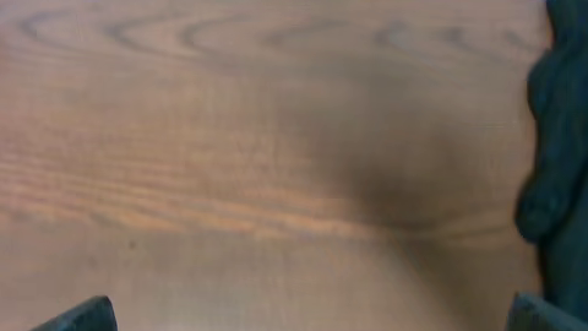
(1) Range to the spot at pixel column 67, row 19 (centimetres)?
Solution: Around 51.8 centimetres.
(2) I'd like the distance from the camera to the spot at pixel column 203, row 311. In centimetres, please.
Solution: Around 36.1 centimetres.
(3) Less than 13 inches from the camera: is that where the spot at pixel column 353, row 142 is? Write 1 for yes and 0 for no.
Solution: 0
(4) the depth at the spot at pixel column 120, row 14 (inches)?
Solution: Around 20.5 inches.
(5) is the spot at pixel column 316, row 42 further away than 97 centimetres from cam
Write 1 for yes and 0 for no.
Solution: 0
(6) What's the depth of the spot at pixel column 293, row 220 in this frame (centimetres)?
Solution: Around 39.9 centimetres.
